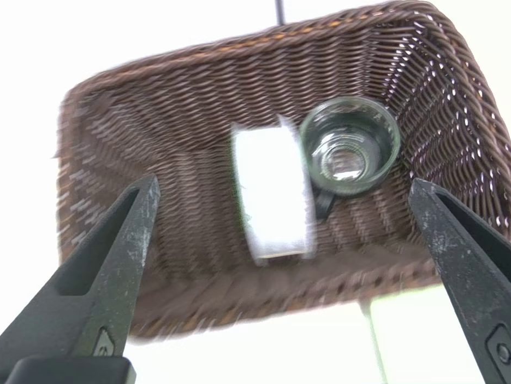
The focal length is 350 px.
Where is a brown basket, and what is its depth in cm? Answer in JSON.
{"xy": [148, 115], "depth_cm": 30.5}
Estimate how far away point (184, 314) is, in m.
0.214
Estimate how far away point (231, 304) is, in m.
0.212
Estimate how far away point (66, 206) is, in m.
0.242
